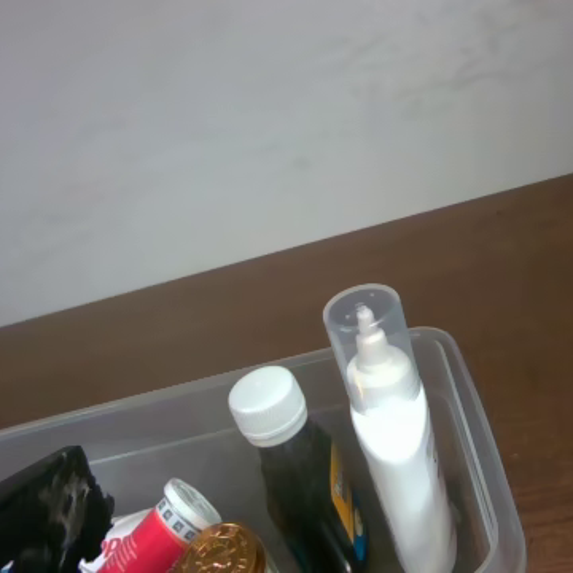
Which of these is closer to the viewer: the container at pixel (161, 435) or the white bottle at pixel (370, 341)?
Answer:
the white bottle
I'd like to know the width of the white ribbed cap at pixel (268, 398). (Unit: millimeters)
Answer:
29 mm
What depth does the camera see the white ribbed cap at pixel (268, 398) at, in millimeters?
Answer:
213 mm
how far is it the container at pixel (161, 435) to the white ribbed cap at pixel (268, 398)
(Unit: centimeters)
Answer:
10.0 cm
